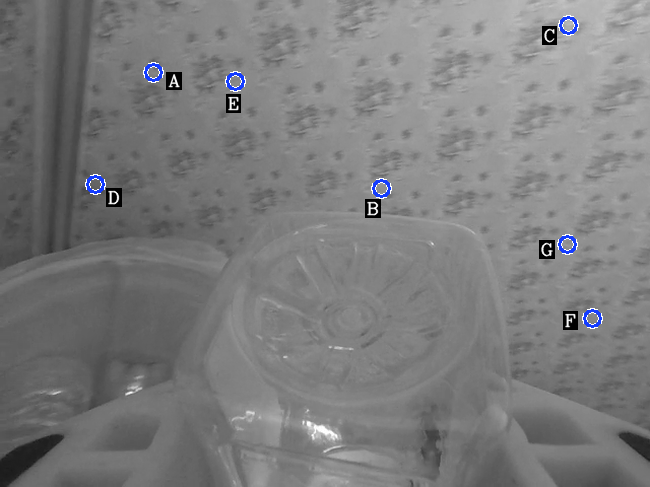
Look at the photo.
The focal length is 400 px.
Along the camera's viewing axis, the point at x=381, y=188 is 526 mm out.
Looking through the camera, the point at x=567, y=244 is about 561 mm away.
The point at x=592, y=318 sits 653 mm from the camera.
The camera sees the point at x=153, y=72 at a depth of 449 mm.
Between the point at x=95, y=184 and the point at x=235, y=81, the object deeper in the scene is the point at x=95, y=184.
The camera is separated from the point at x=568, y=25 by 393 mm.
